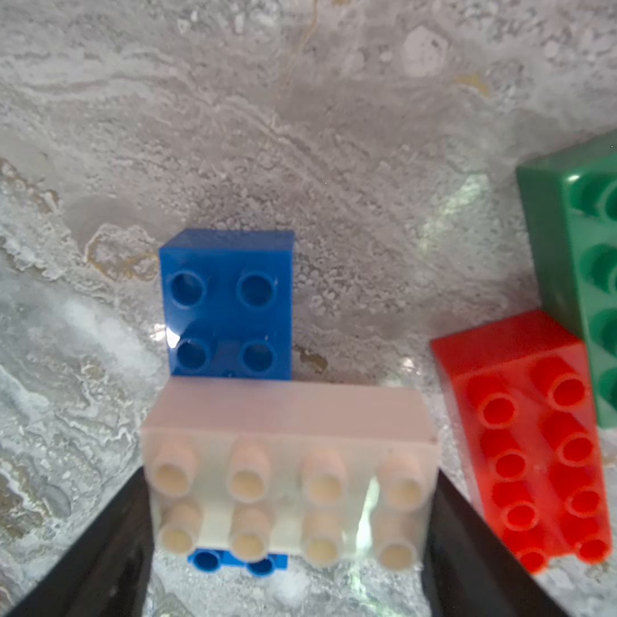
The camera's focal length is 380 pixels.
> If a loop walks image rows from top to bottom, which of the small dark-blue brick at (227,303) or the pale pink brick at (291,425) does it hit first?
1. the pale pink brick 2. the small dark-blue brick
2.
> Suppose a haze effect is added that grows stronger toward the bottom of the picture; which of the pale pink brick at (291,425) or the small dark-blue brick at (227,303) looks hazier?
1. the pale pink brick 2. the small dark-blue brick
1.
